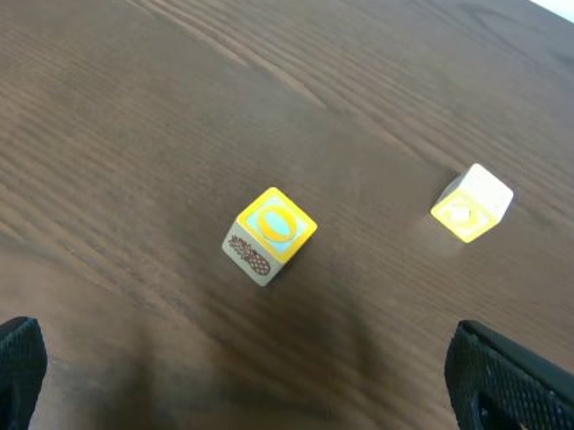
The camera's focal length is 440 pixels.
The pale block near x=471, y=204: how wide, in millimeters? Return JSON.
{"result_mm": 33}

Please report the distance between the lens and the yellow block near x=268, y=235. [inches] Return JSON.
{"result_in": 7.7}

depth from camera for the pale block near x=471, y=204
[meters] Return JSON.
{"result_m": 0.251}

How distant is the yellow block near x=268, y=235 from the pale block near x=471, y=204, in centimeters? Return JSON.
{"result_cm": 13.3}

